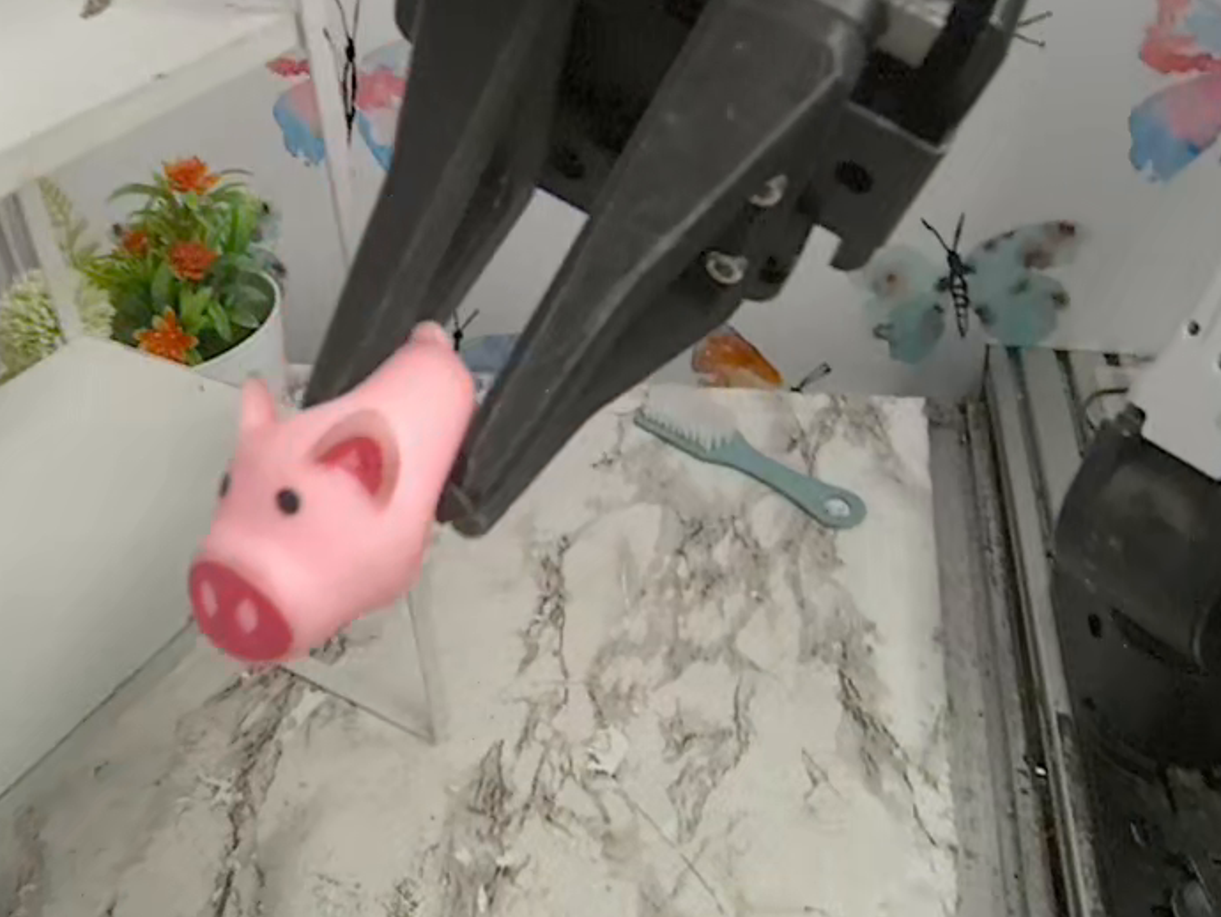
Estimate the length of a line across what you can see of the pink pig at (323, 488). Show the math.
True size: about 2.5 cm
Endpoints: (228, 461), (437, 521)
Size in pixels = sqrt((437 - 228)^2 + (521 - 461)^2) = 217 px
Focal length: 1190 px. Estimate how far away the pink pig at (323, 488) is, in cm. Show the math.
Depth = focal length * true size / size in pixels = 1190 * 2.5 / 217 = 13.7 cm
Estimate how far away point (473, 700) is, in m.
0.593
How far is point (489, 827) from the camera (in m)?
0.533
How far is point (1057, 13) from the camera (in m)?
0.698
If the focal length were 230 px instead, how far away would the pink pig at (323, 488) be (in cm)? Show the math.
Depth = focal length * true size / size in pixels = 230 * 2.5 / 217 = 2.6 cm
